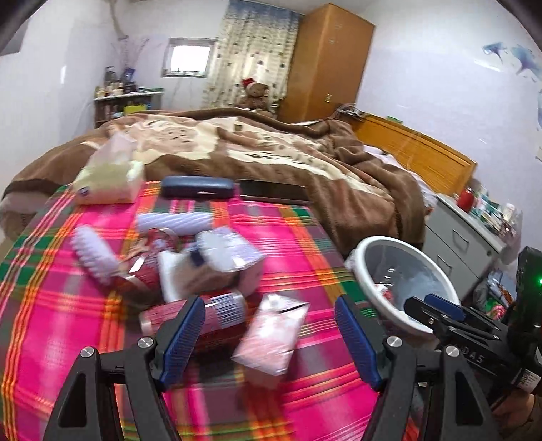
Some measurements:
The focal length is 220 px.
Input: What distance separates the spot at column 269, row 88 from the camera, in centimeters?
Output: 228.9 cm
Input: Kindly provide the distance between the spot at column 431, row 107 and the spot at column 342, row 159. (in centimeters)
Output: 90.6 cm
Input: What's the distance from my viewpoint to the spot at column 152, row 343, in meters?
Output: 0.067 m
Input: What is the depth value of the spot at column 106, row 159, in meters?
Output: 0.311 m
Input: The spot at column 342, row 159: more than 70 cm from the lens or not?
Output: Yep
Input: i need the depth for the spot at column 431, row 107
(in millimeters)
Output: 1117 mm
